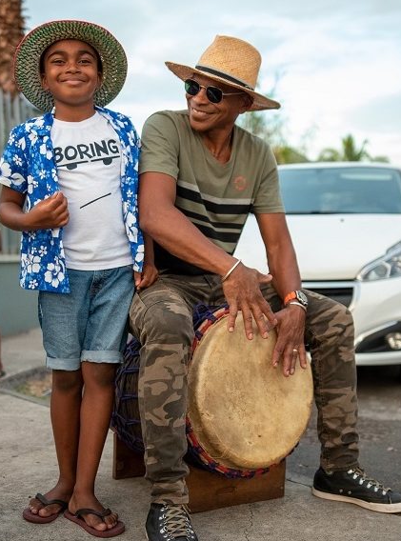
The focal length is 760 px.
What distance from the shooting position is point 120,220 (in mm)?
3008

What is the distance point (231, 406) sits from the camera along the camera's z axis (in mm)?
2959

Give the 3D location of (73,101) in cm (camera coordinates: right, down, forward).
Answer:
(-50, -66, 299)

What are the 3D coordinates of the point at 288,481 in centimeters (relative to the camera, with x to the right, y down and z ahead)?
(40, 97, 352)

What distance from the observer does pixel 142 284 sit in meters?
3.05

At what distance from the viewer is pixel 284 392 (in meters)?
3.13

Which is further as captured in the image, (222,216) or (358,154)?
(358,154)

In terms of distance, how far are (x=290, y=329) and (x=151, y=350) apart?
2.11 ft

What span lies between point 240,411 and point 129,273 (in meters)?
0.70

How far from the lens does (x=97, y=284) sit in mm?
3005

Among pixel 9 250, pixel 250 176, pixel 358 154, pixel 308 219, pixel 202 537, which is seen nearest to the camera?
pixel 202 537

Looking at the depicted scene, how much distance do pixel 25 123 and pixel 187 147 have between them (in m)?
0.69

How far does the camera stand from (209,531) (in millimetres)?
2921

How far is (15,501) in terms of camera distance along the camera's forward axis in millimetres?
3150

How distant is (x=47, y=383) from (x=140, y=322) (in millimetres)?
2963

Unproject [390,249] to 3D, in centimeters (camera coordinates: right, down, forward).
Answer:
(132, -15, 531)

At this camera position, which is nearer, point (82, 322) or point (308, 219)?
point (82, 322)

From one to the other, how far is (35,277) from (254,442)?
3.50ft

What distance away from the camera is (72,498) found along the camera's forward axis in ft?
9.82

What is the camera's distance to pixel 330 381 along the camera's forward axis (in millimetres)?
3269

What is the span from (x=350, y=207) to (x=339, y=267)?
1065 millimetres

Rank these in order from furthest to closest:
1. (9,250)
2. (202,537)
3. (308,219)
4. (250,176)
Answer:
(9,250)
(308,219)
(250,176)
(202,537)

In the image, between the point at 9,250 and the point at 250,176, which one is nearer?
the point at 250,176
